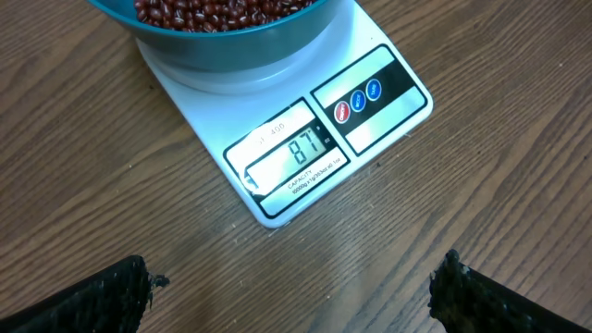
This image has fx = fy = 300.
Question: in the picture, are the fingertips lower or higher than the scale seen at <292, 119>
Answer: lower

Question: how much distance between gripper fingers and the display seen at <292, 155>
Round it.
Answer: 0.11 m

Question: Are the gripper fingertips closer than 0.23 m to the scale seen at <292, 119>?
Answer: yes

